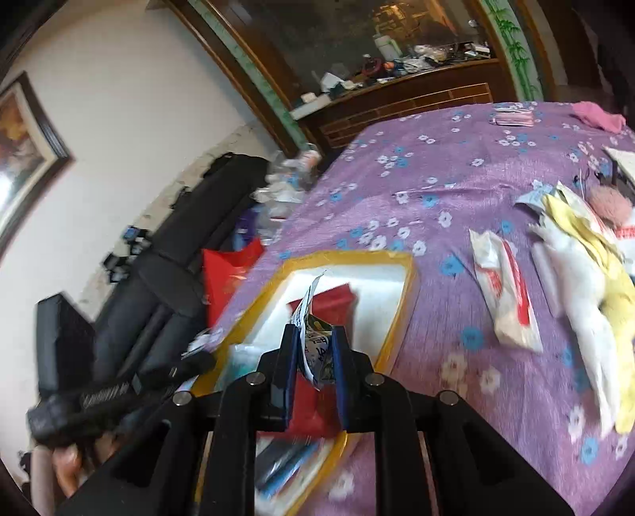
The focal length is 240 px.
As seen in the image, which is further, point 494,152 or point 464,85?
point 464,85

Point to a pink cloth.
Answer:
(599,115)

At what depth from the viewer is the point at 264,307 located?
313 mm

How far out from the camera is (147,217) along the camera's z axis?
1.080m

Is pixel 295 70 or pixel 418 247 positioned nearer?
pixel 418 247

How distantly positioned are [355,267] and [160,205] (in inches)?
51.20

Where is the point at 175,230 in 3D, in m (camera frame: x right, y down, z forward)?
(-0.683, -0.191, 1.050)

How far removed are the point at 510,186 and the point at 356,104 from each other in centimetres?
109.2

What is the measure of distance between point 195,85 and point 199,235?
111.2cm

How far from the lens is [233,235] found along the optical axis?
119.3 centimetres

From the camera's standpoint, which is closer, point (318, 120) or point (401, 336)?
point (401, 336)

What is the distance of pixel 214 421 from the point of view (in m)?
0.065

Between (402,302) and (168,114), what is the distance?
5.414ft

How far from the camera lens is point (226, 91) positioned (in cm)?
135.9

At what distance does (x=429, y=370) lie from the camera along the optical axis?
173 mm

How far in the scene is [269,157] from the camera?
1.692 m

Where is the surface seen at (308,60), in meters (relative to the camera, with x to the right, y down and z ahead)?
(-0.038, -1.238, 1.068)

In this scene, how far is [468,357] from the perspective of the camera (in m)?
0.160
